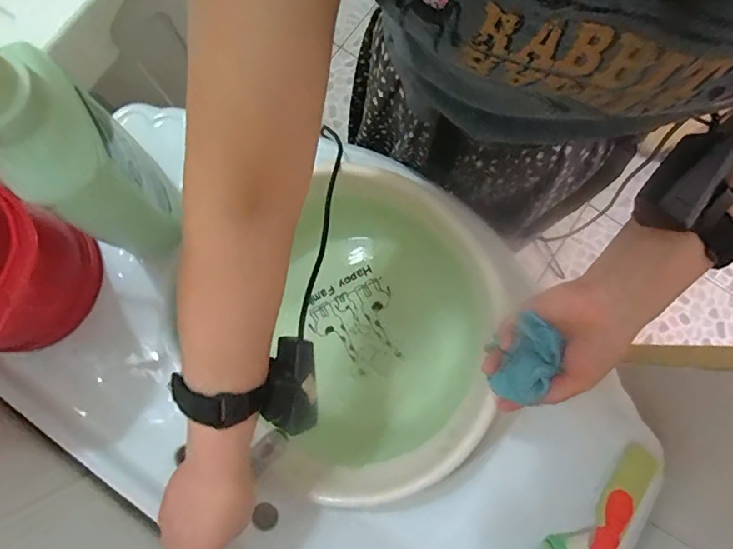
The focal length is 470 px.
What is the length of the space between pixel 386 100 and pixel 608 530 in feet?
1.59

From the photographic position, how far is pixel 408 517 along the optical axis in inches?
21.84

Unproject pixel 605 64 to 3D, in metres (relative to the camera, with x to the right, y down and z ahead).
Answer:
(0.125, -0.110, 0.248)

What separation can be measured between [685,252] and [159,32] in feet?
2.24

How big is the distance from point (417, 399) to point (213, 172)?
407 millimetres

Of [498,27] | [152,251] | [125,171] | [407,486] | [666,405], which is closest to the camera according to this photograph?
[498,27]

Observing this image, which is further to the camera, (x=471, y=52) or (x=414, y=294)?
(x=414, y=294)

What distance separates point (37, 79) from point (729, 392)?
2.575ft

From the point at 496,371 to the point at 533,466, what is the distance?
0.693 feet

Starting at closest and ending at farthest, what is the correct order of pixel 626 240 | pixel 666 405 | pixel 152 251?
pixel 626 240, pixel 152 251, pixel 666 405

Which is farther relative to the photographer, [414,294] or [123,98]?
[123,98]

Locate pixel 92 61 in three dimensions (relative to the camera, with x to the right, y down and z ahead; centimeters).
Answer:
(-34.5, -26.9, 57.4)

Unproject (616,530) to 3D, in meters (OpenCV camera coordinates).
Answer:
(0.242, 0.247, 0.480)

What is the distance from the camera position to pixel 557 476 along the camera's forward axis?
53.1 centimetres

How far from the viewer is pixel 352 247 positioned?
0.59 meters

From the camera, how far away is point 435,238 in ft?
1.89

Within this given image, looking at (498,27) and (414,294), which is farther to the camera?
(414,294)

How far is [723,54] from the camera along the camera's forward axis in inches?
8.92

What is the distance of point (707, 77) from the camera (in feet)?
0.80

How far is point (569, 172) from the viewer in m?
0.48

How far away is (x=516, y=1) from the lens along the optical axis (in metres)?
0.23

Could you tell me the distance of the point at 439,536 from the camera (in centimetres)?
53.2

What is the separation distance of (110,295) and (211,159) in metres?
0.38
